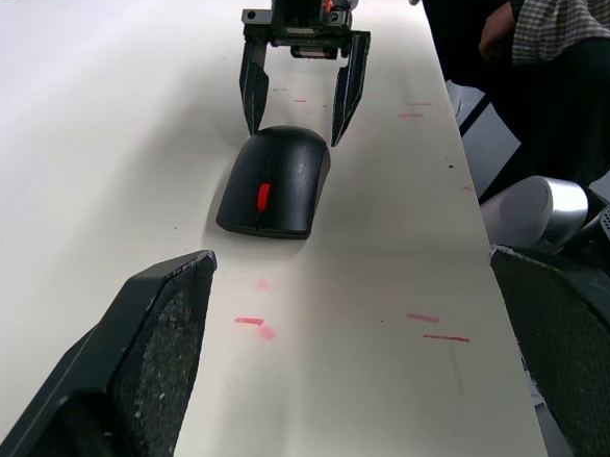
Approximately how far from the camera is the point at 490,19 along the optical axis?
0.901 metres

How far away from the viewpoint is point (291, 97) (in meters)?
0.356

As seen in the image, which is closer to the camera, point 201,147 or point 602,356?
point 602,356

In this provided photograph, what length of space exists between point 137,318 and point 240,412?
126 millimetres

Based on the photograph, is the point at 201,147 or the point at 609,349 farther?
the point at 201,147

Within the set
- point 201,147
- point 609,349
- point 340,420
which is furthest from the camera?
point 201,147

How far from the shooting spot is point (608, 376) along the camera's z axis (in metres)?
0.063

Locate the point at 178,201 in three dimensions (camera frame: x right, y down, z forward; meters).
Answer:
(-0.083, -0.018, 0.270)

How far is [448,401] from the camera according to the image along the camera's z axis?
0.174 metres

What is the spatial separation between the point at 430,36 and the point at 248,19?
0.846 feet

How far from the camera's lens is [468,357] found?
0.187m

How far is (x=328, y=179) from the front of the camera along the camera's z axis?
0.916 ft

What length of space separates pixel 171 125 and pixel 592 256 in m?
0.408

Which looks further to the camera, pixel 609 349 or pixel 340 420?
pixel 340 420

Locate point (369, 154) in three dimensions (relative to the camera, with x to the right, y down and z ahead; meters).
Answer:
(0.047, -0.054, 0.297)

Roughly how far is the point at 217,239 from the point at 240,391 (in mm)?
95

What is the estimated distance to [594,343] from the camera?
0.065 m

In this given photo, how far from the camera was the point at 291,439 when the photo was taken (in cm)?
16.6

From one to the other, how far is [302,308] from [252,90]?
0.529ft

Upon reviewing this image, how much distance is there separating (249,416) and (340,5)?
251mm

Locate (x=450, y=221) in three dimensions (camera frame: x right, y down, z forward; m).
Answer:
(0.089, -0.005, 0.249)

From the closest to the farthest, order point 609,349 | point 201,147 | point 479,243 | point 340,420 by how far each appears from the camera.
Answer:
point 609,349 < point 340,420 < point 479,243 < point 201,147

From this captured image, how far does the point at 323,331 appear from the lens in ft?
0.655
